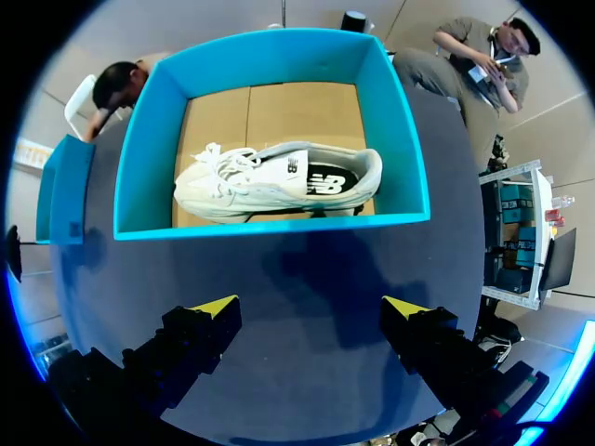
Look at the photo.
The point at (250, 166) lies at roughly 21.1cm from the camera.
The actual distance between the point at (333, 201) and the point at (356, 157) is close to 6.2cm.
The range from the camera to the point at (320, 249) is 30.7cm.
